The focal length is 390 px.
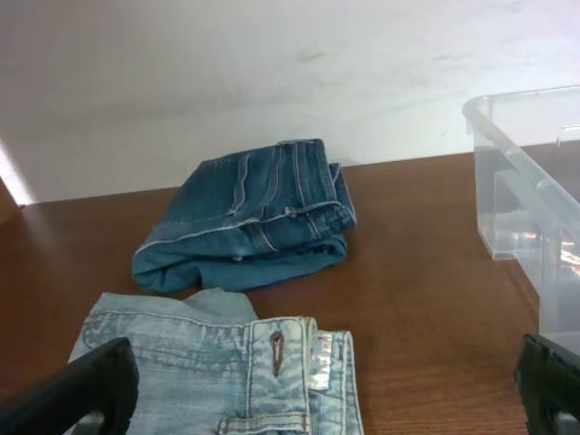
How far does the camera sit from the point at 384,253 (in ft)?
1.334

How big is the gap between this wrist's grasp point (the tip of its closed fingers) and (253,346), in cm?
18.4

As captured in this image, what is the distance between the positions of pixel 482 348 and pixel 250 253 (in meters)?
0.220

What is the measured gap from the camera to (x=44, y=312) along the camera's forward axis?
434 millimetres

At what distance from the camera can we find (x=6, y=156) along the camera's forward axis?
679mm

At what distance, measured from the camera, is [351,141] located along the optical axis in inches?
23.65

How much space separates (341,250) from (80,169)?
19.50 inches

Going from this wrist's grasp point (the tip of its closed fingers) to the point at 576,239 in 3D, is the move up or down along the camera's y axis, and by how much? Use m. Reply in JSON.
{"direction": "up", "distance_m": 0.023}

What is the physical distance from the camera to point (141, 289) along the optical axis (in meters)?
0.433

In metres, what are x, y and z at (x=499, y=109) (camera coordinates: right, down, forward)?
(0.208, -0.107, 0.368)

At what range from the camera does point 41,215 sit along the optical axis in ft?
2.175

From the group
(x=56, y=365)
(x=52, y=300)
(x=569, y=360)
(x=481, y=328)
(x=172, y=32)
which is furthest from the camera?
(x=172, y=32)

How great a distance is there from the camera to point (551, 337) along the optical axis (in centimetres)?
25.3

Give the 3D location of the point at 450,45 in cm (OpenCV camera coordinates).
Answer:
(22.1, -23.8, 51.9)

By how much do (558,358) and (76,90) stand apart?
68.4 centimetres

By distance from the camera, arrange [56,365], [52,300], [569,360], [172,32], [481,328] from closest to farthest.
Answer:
[569,360]
[481,328]
[56,365]
[52,300]
[172,32]

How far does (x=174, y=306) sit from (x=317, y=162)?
248 millimetres

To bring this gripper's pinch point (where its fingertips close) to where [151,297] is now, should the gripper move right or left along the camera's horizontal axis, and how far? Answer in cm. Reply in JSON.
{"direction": "left", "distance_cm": 11.8}

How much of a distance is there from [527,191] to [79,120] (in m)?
0.630

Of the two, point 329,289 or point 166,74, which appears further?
point 166,74

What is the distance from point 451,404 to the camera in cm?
24.9

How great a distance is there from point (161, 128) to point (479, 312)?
517 mm

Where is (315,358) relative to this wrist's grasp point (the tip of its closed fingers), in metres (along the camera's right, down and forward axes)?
(0.009, 0.060, 0.166)

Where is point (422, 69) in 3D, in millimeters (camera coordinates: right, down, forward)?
(188, -210, 539)

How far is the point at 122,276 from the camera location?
46.5cm

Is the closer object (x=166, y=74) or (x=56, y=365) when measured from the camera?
(x=56, y=365)

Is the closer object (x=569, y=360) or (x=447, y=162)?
(x=569, y=360)
